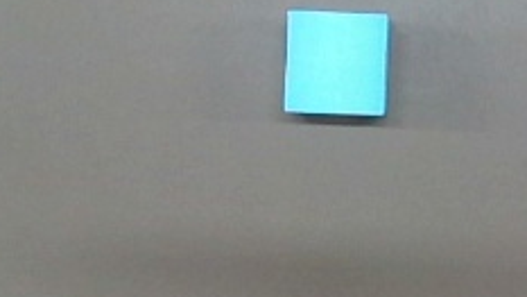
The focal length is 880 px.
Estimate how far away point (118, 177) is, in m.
0.60
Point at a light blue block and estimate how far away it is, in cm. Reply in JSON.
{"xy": [338, 51], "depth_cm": 53.4}
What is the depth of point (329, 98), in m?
0.54
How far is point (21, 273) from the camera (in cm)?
61.5
